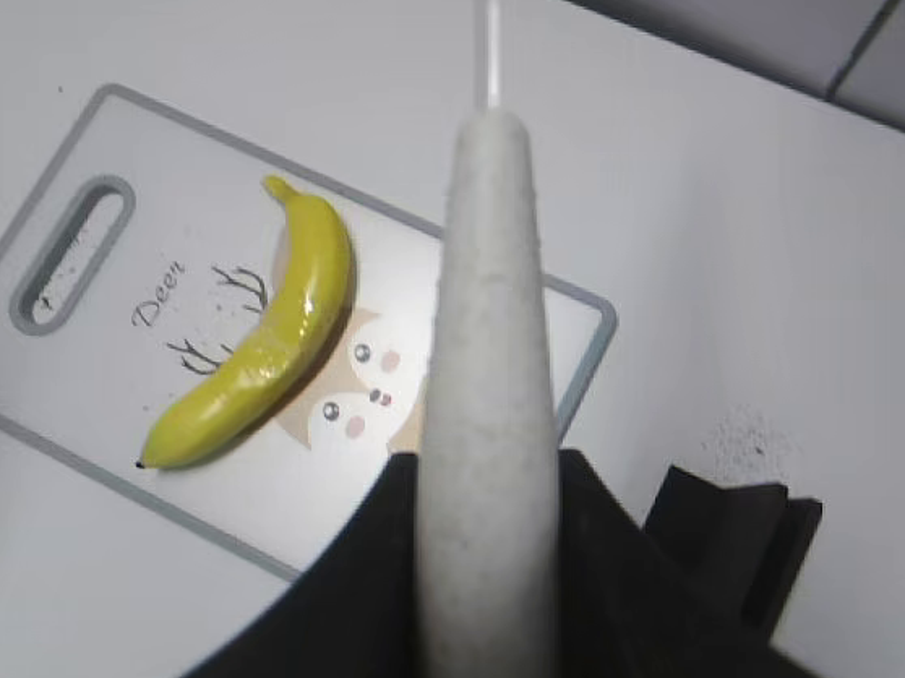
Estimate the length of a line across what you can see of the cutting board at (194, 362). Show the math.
True size ≈ 22.1 cm
Opposite edges: (128, 495), (294, 165)
Size in the image = √((294 − 128)² + (495 − 165)²) = 369 px
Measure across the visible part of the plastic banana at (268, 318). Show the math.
True size ≈ 16.1 cm
Opposite edges: (206, 456), (323, 199)
Size in the image = √((323 − 206)² + (456 − 199)²) = 282 px
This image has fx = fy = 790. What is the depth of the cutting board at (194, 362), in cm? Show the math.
Depth = focal length × true size ÷ size in the image = 790 × 22.1 ÷ 369 = 47.3 cm
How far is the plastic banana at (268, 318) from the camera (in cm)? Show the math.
Depth = focal length × true size ÷ size in the image = 790 × 16.1 ÷ 282 = 45.1 cm
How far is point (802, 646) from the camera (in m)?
0.424
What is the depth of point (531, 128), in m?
0.496
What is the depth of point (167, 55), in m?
0.521
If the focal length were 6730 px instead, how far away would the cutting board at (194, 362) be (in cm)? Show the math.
Depth = focal length × true size ÷ size in the image = 6730 × 22.1 ÷ 369 = 403.1 cm
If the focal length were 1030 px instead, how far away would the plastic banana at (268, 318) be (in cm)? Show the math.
Depth = focal length × true size ÷ size in the image = 1030 × 16.1 ÷ 282 = 58.8 cm
